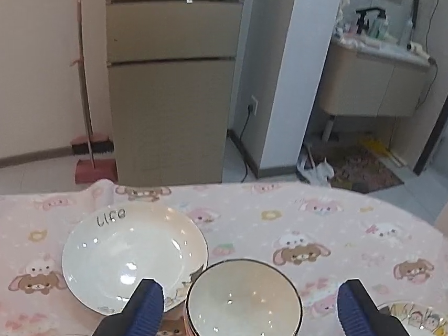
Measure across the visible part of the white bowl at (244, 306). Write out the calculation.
Physical span ≈ 11.7 cm
Edge pixels: (187, 302), (302, 316)
Apparent span = √((302 − 187)² + (316 − 302)²) = 116 px
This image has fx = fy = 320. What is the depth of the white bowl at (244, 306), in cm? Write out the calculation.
Distance = focal length × physical span / apparent span = 320 × 11.7 / 116 = 32.3 cm
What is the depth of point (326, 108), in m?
1.702
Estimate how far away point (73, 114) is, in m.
1.522
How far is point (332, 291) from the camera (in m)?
0.445
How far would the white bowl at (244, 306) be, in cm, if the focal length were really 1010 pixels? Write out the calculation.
Distance = focal length × physical span / apparent span = 1010 × 11.7 / 116 = 101.9 cm
